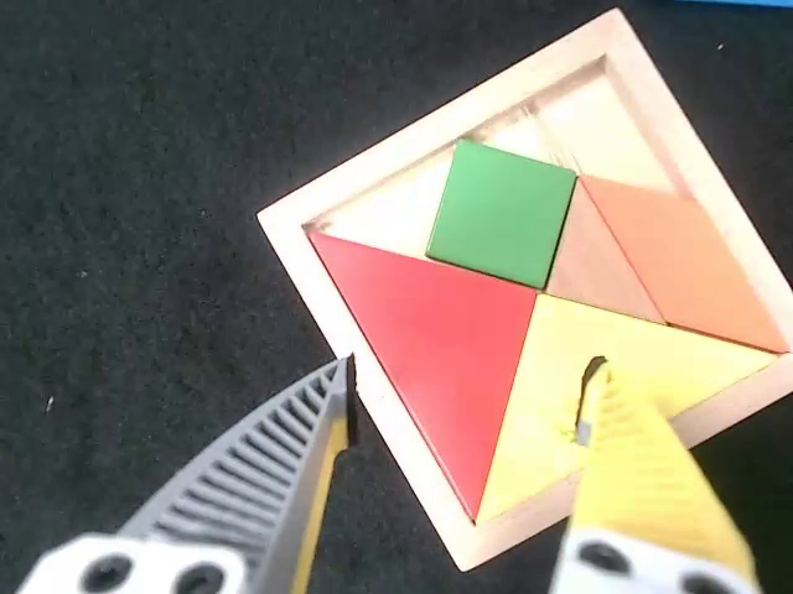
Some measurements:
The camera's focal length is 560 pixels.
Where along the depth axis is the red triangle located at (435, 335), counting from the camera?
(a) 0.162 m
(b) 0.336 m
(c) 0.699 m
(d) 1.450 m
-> (a)
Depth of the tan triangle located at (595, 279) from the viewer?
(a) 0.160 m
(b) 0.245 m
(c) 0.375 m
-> (a)
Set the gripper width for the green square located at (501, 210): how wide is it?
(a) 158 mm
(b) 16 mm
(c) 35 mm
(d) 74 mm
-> (c)
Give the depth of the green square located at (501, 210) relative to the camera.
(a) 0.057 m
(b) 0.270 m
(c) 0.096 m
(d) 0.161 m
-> (d)
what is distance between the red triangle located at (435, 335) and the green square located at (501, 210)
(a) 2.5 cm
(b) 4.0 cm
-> (b)
